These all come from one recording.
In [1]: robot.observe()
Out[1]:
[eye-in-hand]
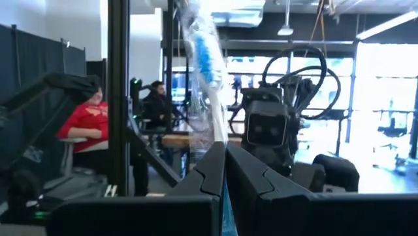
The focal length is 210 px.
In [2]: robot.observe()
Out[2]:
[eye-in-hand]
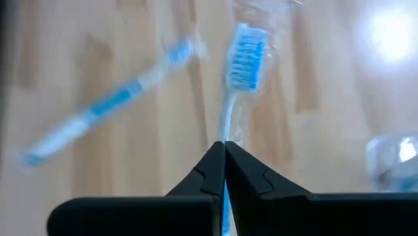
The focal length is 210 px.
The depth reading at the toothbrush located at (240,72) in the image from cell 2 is 0.7 feet.
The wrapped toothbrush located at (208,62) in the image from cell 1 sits 0.4 feet from the camera.
